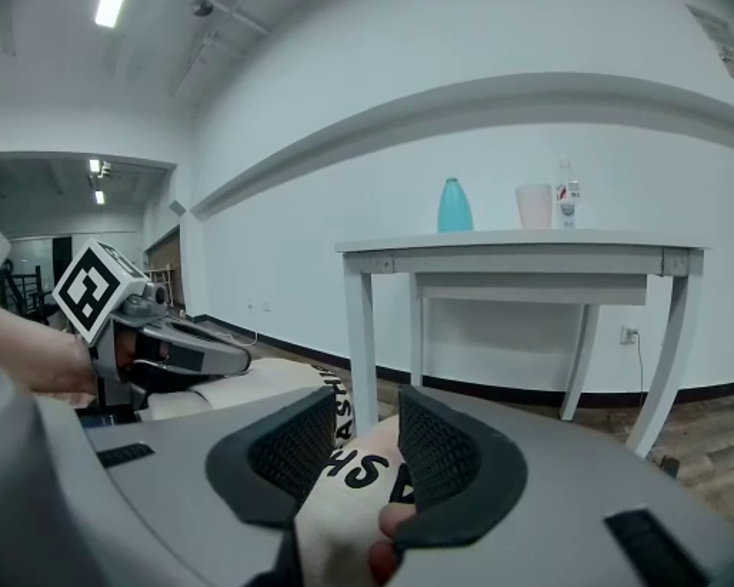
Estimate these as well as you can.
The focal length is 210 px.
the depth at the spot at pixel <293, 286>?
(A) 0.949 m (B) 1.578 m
B
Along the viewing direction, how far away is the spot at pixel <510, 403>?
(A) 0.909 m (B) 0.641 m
A
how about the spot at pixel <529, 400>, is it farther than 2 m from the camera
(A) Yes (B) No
B
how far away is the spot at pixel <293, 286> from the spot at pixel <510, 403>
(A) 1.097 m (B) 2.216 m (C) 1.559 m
C
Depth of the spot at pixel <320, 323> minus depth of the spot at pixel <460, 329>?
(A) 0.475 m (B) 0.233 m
A
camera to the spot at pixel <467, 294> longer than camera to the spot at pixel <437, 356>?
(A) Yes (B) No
B
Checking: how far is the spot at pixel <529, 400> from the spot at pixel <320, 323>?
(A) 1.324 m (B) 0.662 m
A
